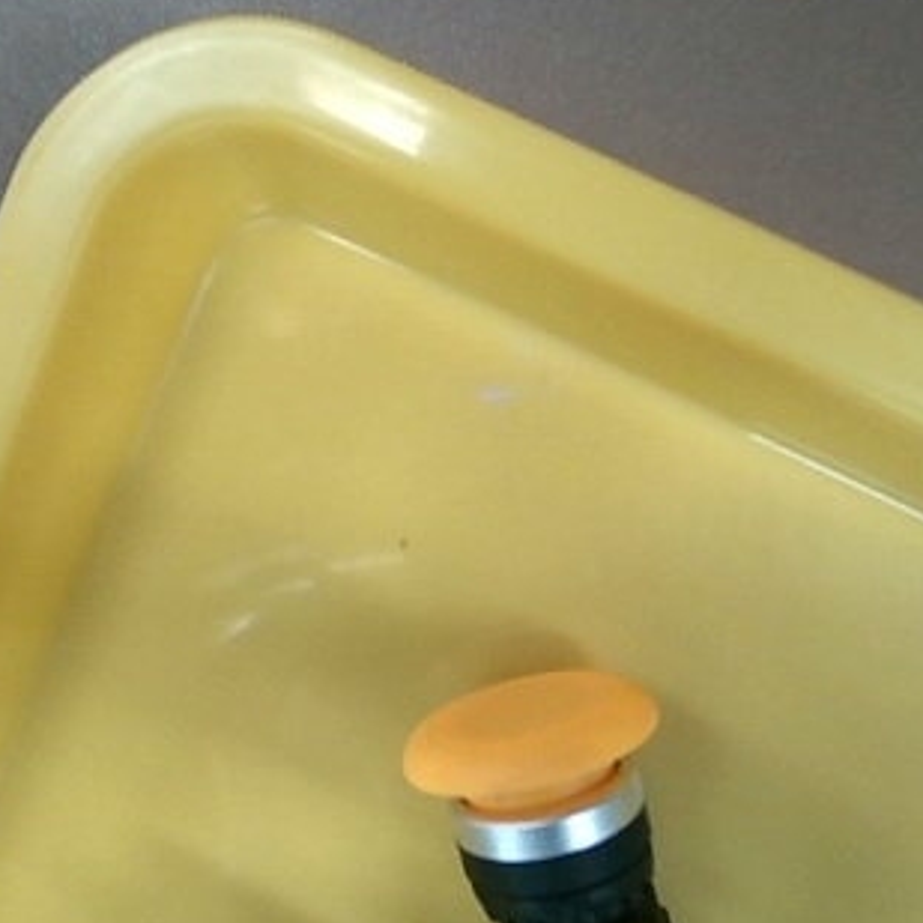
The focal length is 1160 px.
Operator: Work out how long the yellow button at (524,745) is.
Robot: Maybe 40mm.
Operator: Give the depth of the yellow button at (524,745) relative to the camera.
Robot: Depth: 174mm.
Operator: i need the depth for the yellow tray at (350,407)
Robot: It's 190mm away.
